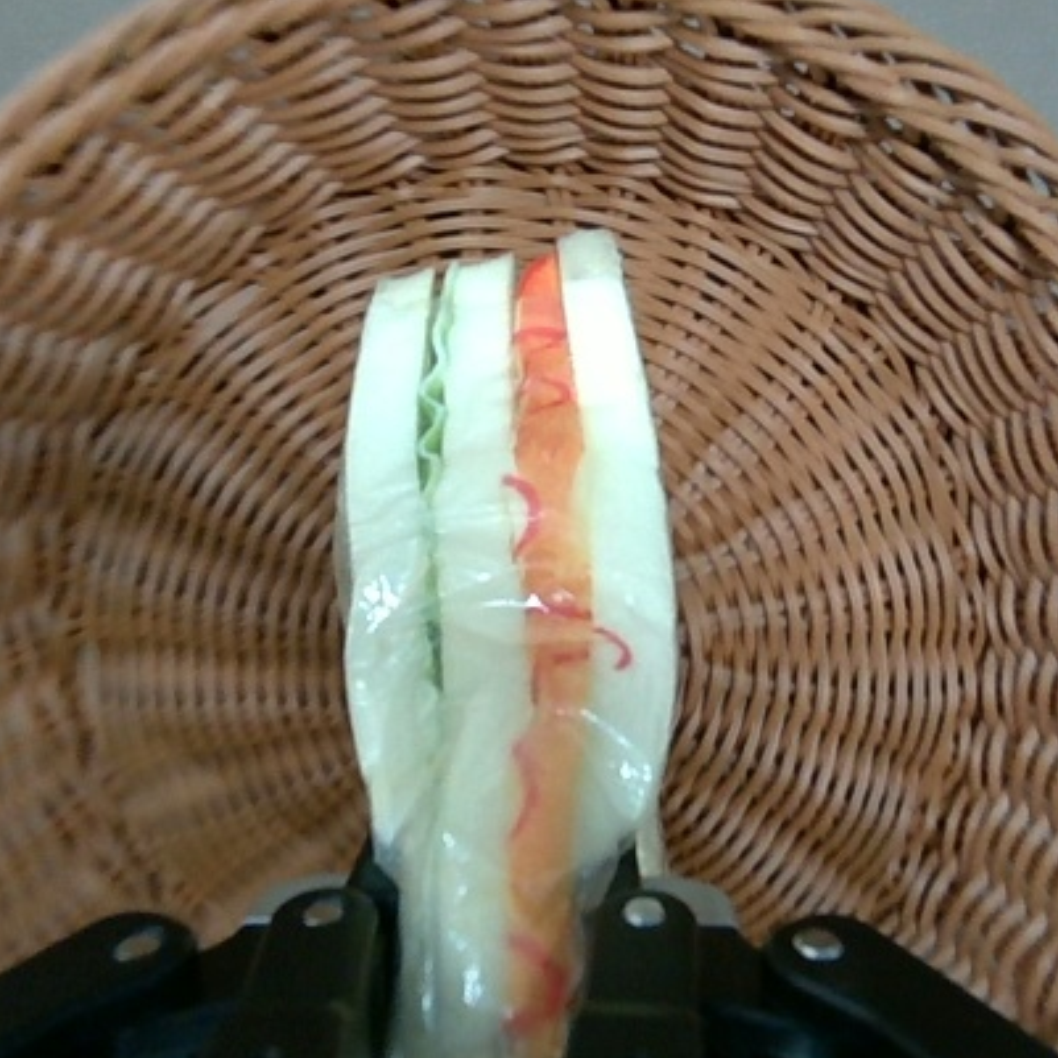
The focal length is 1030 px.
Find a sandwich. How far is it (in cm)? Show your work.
Pixel: (510, 653)
Endpoints: (346, 680), (676, 675)
Span in the image = sqrt((676 - 346)^2 + (680 - 675)^2) = 330 px
True span: about 4.8 cm
Distance from the camera = focal length * true span / span in the image = 1030 * 4.8 / 330 = 15.0 cm
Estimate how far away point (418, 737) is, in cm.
14.3
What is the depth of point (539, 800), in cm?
13.8
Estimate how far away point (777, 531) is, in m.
0.24
